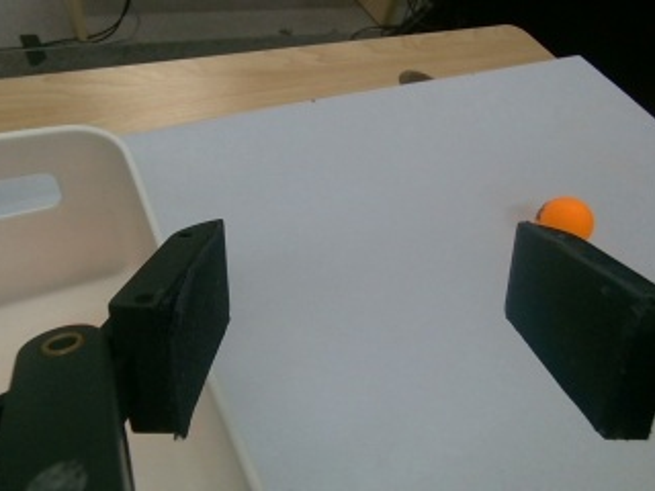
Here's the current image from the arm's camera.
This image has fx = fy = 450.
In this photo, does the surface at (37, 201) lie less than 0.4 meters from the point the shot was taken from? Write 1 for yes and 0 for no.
1
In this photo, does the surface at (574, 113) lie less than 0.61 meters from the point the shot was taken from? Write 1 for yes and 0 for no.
1
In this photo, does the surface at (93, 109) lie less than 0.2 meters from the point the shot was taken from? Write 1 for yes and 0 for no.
0
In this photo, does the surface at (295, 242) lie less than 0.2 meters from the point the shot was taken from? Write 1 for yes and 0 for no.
0
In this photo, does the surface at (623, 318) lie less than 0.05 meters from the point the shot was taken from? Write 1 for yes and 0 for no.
0
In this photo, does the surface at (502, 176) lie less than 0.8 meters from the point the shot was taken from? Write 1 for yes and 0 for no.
1
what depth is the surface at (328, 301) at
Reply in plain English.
It's 0.276 meters away.
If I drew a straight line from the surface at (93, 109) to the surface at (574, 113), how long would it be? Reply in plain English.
About 0.469 meters.
